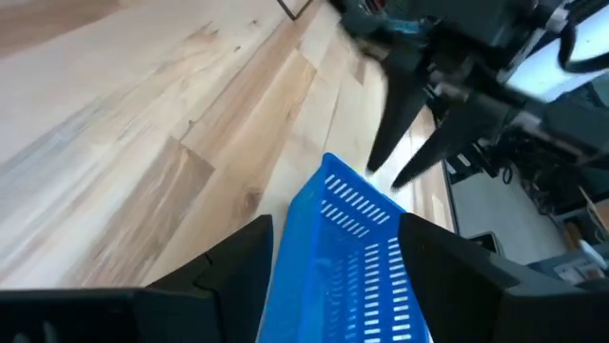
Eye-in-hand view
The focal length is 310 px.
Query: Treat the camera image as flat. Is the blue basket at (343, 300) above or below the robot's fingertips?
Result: Below.
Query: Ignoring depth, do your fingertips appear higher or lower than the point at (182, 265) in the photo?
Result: Higher.
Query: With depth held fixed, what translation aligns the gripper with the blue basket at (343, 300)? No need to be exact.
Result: 2 cm to the right; 13 cm down.
